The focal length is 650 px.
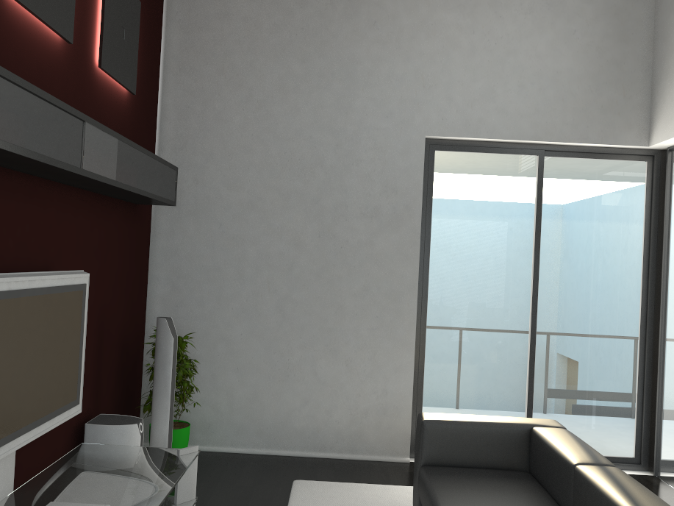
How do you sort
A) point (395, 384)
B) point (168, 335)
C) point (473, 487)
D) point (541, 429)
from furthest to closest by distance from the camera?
point (395, 384) → point (168, 335) → point (541, 429) → point (473, 487)

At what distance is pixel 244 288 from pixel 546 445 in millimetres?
2705

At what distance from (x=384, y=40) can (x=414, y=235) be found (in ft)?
5.43

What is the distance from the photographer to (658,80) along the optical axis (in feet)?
17.4

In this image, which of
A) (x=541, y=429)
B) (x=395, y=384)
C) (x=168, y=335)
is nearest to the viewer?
(x=541, y=429)

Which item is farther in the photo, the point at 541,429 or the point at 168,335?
the point at 168,335

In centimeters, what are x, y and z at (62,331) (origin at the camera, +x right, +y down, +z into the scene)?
(-140, 40, 333)

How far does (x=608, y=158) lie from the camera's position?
5.54 metres

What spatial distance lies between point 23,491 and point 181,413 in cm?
227

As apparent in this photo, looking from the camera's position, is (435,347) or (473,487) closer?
(473,487)

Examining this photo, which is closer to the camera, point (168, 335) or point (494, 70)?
point (168, 335)

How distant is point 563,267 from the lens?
18.2ft

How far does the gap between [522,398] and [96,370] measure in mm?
3395

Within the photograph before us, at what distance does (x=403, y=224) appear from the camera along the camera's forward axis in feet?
17.8

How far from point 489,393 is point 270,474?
1947 millimetres

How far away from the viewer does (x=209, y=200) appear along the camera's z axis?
5.43m

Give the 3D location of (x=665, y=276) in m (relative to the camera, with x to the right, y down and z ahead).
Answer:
(2.69, 0.19, 5.37)

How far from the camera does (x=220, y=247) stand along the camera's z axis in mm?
5430

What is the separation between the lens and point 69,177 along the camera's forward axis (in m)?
3.34

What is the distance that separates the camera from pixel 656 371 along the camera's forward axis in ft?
17.7

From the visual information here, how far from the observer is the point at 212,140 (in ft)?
17.8

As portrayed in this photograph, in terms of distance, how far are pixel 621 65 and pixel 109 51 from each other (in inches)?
159

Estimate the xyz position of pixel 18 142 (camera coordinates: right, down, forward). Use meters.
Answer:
(-1.27, -0.44, 2.58)
